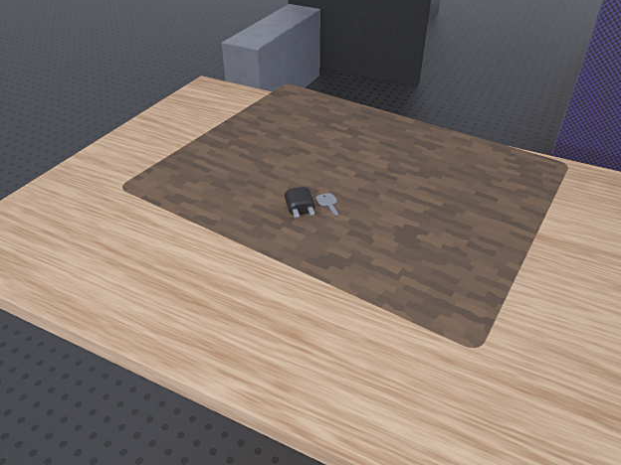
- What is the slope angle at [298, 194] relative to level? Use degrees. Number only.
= 1
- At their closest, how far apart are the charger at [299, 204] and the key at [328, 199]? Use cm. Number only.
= 1.0
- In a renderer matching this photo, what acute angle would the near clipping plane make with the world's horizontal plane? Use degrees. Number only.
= 50
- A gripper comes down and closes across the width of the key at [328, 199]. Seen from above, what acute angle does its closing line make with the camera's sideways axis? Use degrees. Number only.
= 20
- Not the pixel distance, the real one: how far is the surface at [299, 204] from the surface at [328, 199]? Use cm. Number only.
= 5.9
